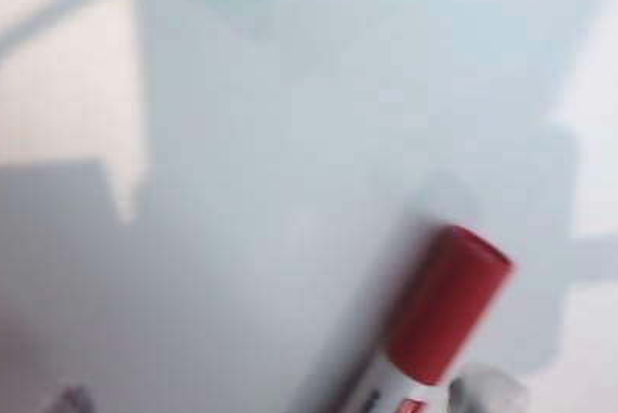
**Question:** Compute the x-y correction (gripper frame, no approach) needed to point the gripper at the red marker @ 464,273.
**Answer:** Go 36 millimeters right and 30 millimeters down.

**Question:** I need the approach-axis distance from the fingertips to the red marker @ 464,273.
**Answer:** I'd say 52 millimeters.

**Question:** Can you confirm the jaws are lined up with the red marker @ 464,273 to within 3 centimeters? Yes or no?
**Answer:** no

